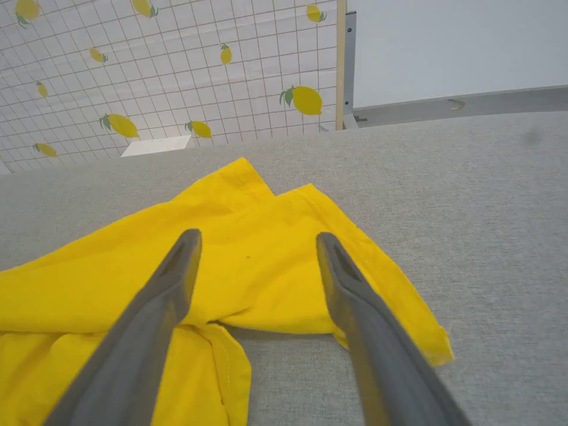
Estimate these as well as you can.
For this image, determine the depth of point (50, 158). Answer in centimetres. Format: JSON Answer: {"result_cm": 96.5}
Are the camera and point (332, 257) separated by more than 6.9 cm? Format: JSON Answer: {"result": true}
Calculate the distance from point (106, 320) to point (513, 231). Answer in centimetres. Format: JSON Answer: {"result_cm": 30.8}
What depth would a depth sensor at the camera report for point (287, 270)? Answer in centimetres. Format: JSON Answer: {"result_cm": 21.8}
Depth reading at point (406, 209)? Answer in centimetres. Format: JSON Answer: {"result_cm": 26.6}
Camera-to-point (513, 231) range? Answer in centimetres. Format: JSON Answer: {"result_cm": 24.3}
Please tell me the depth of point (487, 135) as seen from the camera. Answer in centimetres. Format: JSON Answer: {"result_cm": 35.0}
